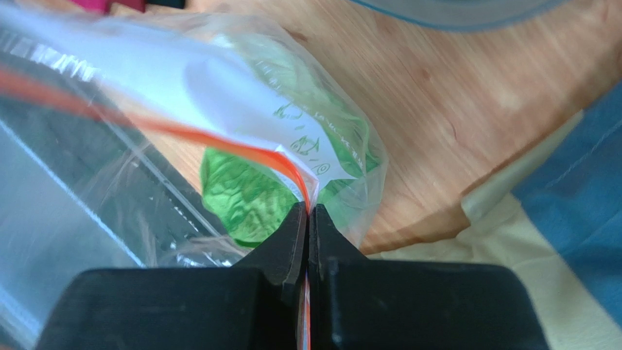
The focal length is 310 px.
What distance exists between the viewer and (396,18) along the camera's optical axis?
0.24m

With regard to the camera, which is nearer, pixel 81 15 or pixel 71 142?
pixel 81 15

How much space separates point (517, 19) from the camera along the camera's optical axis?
219 mm

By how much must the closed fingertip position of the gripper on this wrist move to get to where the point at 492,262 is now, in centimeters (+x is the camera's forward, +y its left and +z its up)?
(6.0, -12.5, -4.3)

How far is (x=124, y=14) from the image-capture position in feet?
1.00

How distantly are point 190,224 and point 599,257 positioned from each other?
369 millimetres

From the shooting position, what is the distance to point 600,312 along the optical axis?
15.5 centimetres

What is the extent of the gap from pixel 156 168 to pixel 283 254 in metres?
0.33

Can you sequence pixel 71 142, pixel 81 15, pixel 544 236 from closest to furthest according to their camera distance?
pixel 544 236 < pixel 81 15 < pixel 71 142

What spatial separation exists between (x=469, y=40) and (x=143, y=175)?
36.5 centimetres

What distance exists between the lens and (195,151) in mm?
342

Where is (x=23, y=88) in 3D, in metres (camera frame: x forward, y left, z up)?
(0.379, 0.346, 0.105)

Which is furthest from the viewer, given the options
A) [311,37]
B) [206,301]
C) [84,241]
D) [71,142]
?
[84,241]

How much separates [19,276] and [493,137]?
0.75m

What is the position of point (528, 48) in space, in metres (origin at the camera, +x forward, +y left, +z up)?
(0.223, -0.159, 0.090)

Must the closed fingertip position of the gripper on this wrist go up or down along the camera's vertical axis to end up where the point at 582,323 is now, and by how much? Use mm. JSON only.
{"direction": "down", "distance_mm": 59}

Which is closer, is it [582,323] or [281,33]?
[582,323]

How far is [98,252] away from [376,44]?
466mm

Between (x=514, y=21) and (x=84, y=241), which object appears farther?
(x=84, y=241)

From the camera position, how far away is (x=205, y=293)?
33 mm

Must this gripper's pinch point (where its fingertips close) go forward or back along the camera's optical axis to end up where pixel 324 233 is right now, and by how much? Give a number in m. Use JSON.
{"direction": "back", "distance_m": 0.047}

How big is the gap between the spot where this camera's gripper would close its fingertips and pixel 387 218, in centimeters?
17.4

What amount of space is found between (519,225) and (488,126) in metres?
0.08

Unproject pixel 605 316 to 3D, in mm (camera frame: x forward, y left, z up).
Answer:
(154, -147, -70)

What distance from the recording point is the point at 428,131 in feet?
0.86

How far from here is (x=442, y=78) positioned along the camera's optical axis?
24.6cm

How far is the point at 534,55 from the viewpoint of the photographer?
0.733 ft
